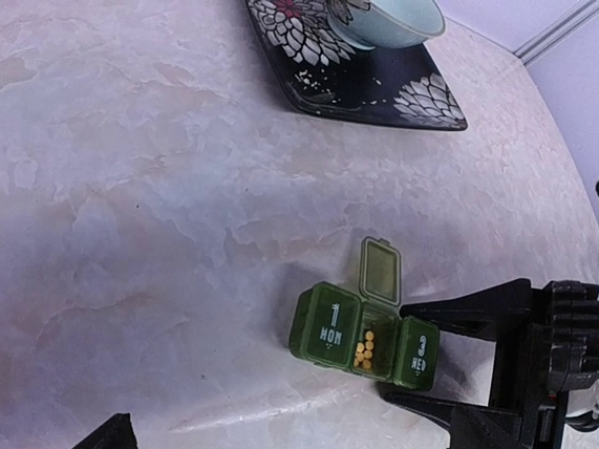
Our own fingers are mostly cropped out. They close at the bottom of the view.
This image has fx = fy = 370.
Q1. Tell the distance of the fingers tips to the pale blue ceramic mug. Roughly is fine.
A1. 272 mm

